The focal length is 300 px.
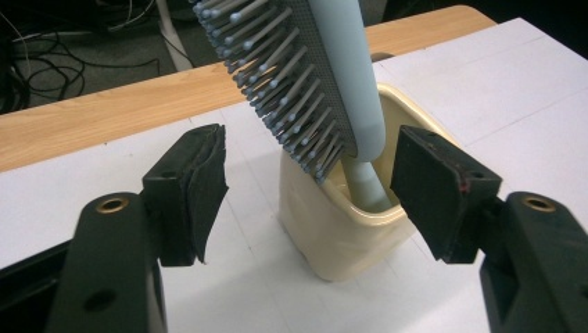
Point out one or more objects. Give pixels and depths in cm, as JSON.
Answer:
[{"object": "cup", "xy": [340, 235], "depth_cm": 15.3}]

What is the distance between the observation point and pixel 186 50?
1477 mm

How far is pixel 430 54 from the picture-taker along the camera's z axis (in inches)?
15.73

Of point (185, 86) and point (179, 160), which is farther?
point (185, 86)

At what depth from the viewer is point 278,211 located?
253 mm

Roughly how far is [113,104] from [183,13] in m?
1.601

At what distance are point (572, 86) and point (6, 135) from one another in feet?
2.139

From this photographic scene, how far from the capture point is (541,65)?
1.324 ft

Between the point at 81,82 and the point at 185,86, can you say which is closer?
the point at 185,86

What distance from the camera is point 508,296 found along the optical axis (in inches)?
2.61

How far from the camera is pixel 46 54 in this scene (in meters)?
1.374

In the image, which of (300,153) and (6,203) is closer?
(300,153)

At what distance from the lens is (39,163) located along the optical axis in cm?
26.1

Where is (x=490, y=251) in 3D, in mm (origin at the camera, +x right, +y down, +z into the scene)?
(50, 22, 76)

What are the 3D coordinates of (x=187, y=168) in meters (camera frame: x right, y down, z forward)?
(-0.028, 0.000, 0.079)

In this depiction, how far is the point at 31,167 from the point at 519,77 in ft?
1.794

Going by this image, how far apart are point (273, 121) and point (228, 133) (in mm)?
181

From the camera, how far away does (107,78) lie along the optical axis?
131.4cm
